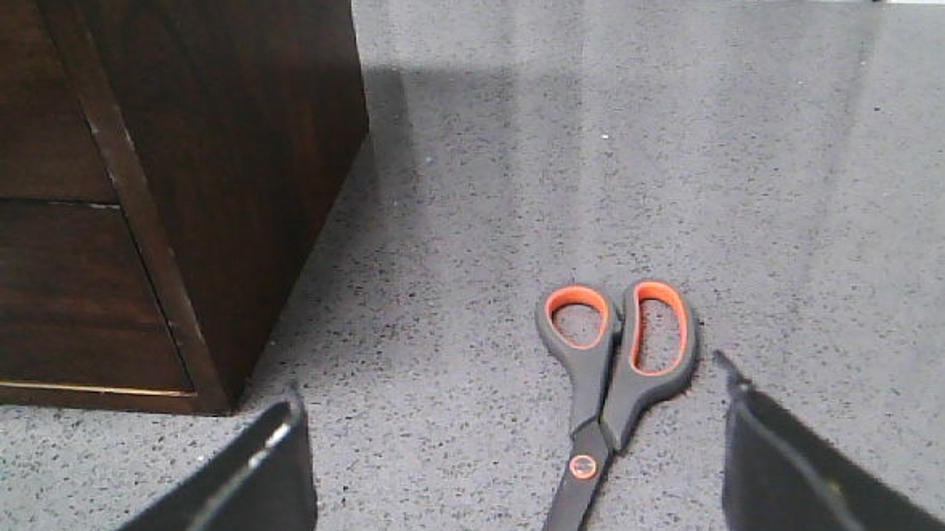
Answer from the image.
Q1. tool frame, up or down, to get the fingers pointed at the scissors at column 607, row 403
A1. You'd move down.

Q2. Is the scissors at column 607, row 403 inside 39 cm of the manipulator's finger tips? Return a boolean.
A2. true

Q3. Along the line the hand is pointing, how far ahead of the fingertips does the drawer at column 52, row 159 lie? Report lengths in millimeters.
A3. About 161 mm, forward only.

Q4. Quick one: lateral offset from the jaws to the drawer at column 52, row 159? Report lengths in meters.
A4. Close to 0.154 m to the left.

